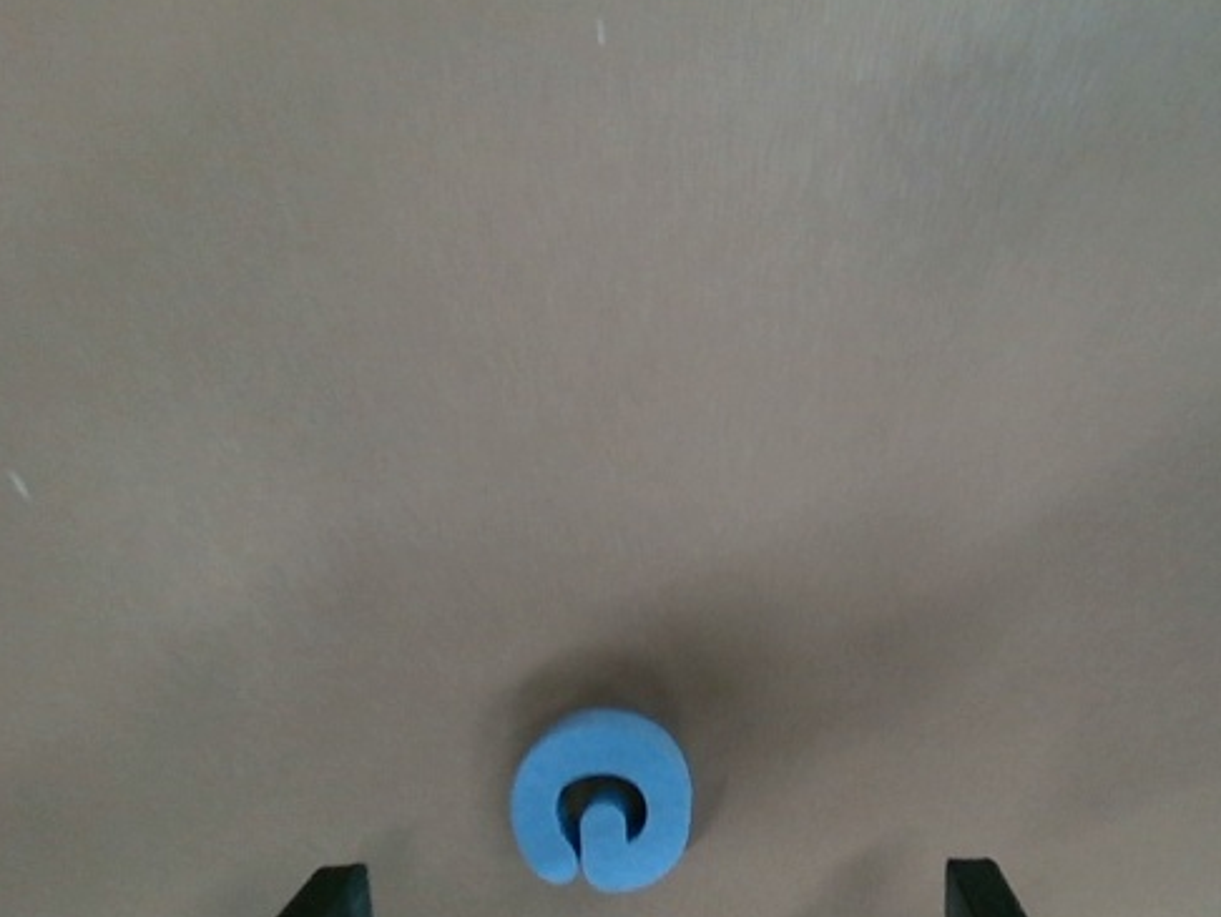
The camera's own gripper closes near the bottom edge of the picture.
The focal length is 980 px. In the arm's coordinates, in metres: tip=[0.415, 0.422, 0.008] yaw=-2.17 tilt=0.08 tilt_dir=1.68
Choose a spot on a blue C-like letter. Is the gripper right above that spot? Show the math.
Blue C-like letter: pixel (599, 742)
Where the gripper would land: (663, 864)
Error right in the image ~ -0.012 m
Error up in the image ~ 0.022 m
Image right, in the arm's axes = (cos(yaw), sin(yaw)) = (cos(-2.17), sin(-2.17)) = (-0.564, -0.826)
Image up, in the arm's axes = (-sin(yaw), cos(yaw)) = (0.826, -0.564)
Move = error right * image right + error up * image up = -0.012 * (-0.564, -0.826) + 0.022 * (0.826, -0.564) = (0.025, -0.002) m
Goal = tip + move = (0.415, 0.422) + (0.025, -0.002) = (0.440, 0.420) m
Distance to move = sqrt(0.025**2 + (-0.002)**2) = 0.025 m
Lined up (within 0.02 m)? 0.025 >= 0.02, so no
